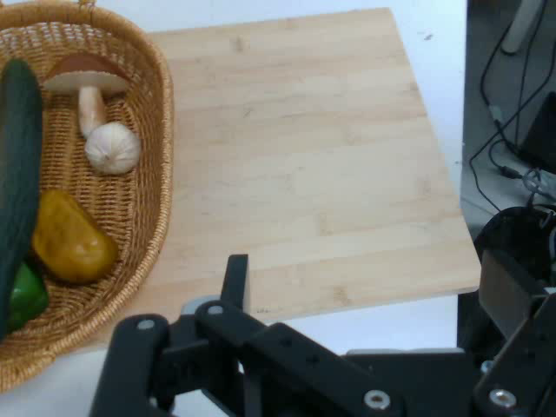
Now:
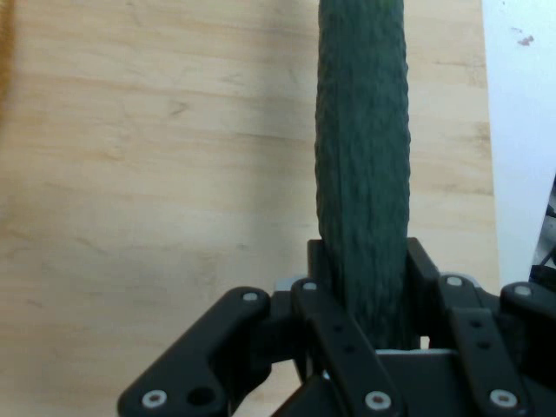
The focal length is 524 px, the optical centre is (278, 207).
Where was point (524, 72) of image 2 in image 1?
[429, 53]
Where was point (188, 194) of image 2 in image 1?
[265, 150]
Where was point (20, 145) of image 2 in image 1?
[174, 146]
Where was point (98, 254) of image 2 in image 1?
[229, 187]
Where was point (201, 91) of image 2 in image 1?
[256, 101]
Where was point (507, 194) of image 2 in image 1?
[436, 115]
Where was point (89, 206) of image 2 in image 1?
[217, 166]
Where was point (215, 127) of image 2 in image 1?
[268, 116]
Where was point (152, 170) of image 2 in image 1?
[243, 143]
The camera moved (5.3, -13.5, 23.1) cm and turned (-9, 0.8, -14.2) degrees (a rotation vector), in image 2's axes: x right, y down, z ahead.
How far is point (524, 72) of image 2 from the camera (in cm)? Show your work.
In image 1: (429, 53)
Lens distortion: small
Corrected for the turn = (429, 53) rotated by (9, -0.8, 14.2) degrees = (474, 5)
Parallax in y = 5 − 72 = -67 px
Pixels from centre = 5 − 207 = -202 px
Depth = (focal length × move down − pixels from centre × move ahead) / parallax = (524 × (-13.5) − (-202) × 23.1) / (-67) = (-7074 − (-4666.2)) / (-67) = -2407.8 / (-67) = 35.9 cm
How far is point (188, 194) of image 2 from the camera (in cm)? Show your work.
In image 1: (265, 150)
Lens distortion: small
Corrected for the turn = (265, 150) rotated by (9, -0.8, 14.2) degrees = (282, 63)
Parallax in y = 63 − 194 = -131 px
Pixels from centre = 63 − 207 = -144 px
Depth = (focal length × move down − pixels from centre × move ahead) / parallax = (524 × (-13.5) − (-144) × 23.1) / (-131) = (-7074 − (-3326.4)) / (-131) = -3747.6 / (-131) = 28.6 cm
